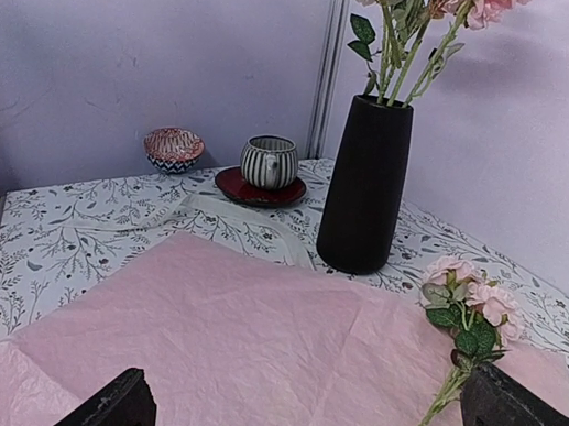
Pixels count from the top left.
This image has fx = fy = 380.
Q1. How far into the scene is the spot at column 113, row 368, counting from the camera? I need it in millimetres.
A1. around 283 millimeters

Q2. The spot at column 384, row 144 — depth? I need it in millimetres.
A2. around 396 millimeters

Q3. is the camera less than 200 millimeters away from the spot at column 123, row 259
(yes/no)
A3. no

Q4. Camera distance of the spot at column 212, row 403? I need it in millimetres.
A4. around 273 millimeters

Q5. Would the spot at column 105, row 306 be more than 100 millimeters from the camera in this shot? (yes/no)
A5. yes

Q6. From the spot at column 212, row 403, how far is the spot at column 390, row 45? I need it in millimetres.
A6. around 413 millimeters

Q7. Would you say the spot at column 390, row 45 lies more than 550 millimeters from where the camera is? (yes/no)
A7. no

